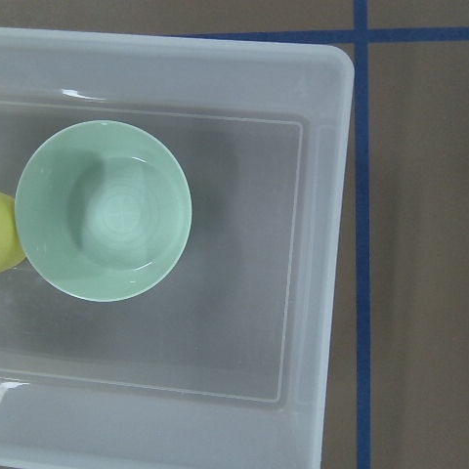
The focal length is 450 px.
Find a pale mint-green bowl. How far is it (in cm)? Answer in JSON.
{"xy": [103, 199], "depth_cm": 34.4}
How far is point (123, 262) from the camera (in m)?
0.341
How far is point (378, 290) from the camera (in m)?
0.331
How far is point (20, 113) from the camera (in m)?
0.349
